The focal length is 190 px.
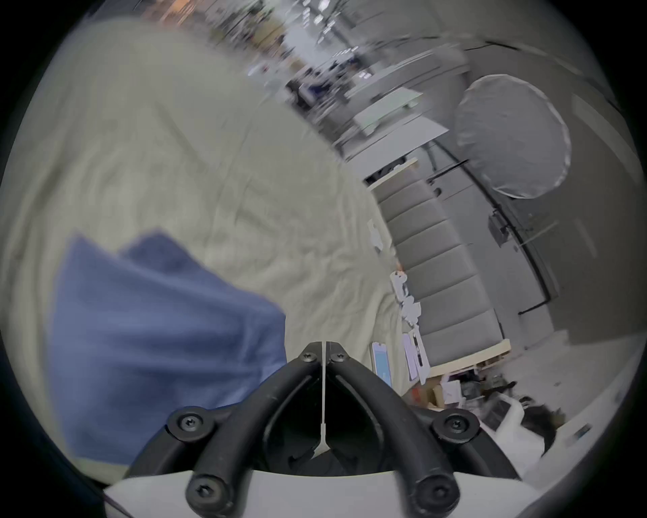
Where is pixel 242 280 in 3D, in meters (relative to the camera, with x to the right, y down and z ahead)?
(-0.099, 0.025, 0.219)

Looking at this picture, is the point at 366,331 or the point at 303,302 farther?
the point at 366,331

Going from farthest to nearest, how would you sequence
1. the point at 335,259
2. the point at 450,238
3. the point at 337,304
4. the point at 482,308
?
the point at 450,238, the point at 482,308, the point at 335,259, the point at 337,304

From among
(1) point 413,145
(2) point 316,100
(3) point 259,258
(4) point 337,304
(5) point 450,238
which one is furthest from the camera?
(2) point 316,100

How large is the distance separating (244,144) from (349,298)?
0.403 m

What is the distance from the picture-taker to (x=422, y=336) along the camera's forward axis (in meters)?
0.733

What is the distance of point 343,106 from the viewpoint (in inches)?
118.16

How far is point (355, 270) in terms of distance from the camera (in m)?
0.510

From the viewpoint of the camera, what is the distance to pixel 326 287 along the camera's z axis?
0.368 m

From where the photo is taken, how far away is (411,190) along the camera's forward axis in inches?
39.75

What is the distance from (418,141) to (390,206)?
2194 mm

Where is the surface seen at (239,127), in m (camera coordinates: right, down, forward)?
(-0.184, -0.288, 0.329)

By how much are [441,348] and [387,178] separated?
1.044 meters

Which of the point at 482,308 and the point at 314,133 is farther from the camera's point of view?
the point at 314,133

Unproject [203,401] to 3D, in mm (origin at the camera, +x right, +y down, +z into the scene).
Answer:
(-106, 125, 116)

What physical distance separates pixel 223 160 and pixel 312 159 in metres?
0.433

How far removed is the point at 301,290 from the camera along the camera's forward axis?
0.995 feet

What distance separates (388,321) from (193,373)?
0.546 m

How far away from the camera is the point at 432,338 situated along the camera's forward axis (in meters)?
0.703

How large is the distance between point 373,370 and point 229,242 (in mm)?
374

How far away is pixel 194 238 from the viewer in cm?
18.3

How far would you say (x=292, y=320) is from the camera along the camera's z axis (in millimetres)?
259

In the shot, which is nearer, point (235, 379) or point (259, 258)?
point (235, 379)
